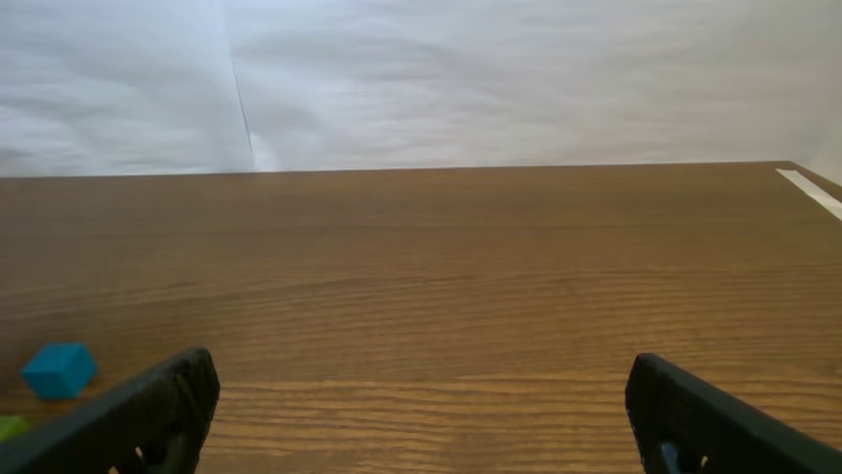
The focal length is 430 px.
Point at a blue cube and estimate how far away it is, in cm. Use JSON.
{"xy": [59, 369], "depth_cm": 29.2}
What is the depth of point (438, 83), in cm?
57.4
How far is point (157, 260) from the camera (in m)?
0.447
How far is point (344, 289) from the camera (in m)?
0.404
